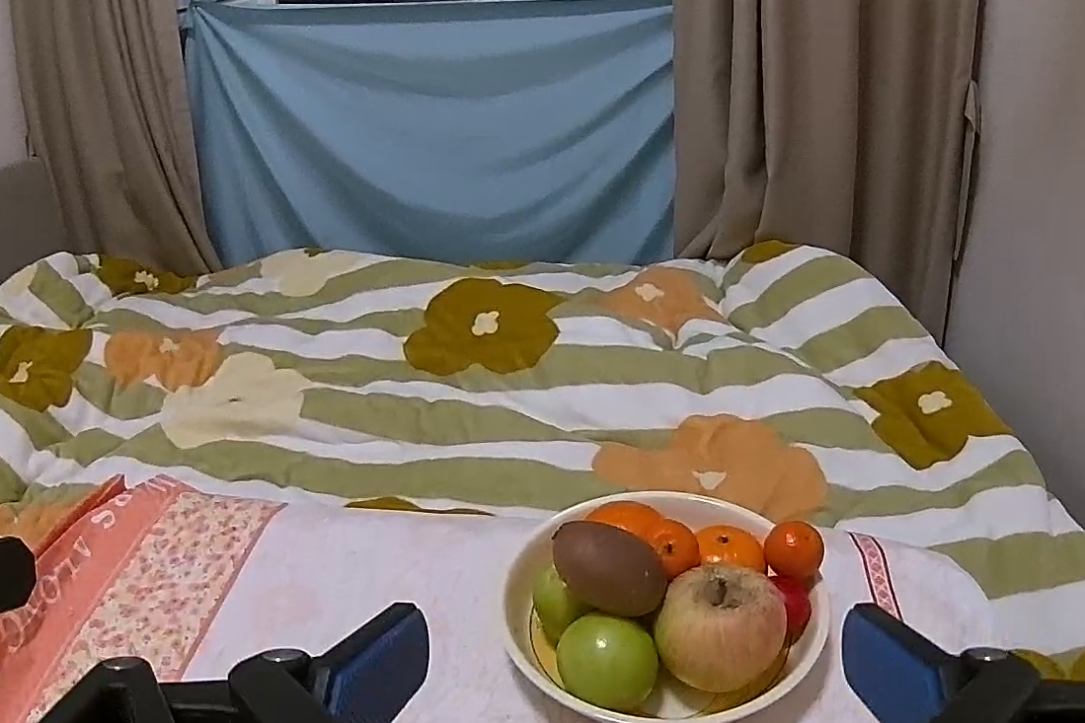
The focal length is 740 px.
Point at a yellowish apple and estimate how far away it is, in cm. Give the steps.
Position in the image: (722, 629)
Edge pixels: (654, 628), (786, 628)
Span in pixels = 786 - 654 = 132 px
Physical span ~ 7.1 cm
Depth = focal length * physical span / span in pixels = 740 * 7.1 / 132 = 39.8 cm
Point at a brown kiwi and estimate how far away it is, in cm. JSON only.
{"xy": [608, 568], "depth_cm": 38.3}
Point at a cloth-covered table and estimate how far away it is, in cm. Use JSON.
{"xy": [472, 721], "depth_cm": 38.9}
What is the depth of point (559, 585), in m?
0.417
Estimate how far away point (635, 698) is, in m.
0.371
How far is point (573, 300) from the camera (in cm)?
117.1
